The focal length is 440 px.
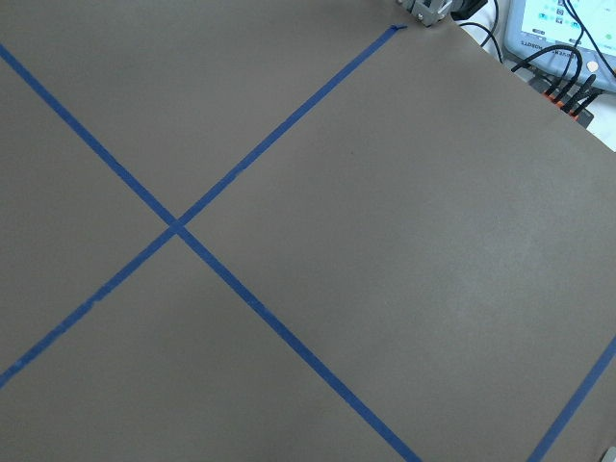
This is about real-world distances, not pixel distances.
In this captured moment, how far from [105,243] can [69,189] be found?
70mm

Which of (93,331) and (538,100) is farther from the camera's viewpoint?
(538,100)

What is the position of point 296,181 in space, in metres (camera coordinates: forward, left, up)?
(0.466, 0.013, 0.050)

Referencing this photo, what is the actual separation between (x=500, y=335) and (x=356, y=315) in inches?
5.60

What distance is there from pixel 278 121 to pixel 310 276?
0.174m

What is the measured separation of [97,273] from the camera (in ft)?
1.395

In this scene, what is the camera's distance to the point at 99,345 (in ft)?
1.335

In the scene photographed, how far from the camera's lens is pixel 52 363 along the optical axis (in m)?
0.400

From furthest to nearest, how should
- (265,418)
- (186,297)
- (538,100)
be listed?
(538,100), (186,297), (265,418)

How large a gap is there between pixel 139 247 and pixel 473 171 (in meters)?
0.356

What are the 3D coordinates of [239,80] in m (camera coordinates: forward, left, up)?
(0.497, 0.078, 0.166)

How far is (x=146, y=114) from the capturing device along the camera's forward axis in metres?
0.478

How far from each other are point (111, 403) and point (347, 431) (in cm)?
21.2

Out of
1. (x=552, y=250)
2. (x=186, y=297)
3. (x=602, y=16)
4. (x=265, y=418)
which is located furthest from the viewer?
(x=602, y=16)

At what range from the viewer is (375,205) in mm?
464

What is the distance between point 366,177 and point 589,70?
0.393 m

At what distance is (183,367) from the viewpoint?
40.6 cm

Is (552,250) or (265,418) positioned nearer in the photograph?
(265,418)

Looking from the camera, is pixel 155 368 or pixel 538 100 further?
pixel 538 100

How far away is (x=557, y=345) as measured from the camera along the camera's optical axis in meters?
0.434

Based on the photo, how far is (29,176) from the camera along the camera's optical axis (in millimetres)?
449

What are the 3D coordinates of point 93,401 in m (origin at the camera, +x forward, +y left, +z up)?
(0.393, 0.190, -0.152)

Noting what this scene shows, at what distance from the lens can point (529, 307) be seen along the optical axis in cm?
44.3
